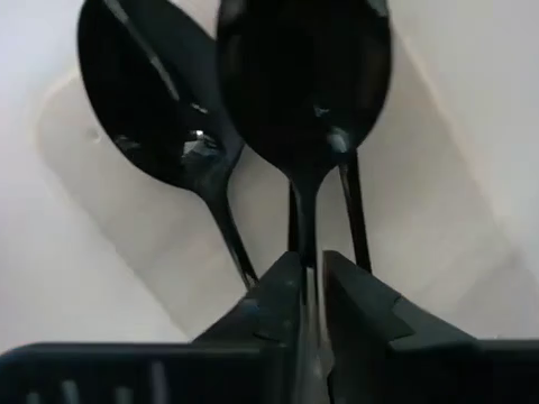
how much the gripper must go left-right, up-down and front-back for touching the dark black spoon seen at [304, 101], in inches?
0.2 to the left, 1.9 up, 0.3 back
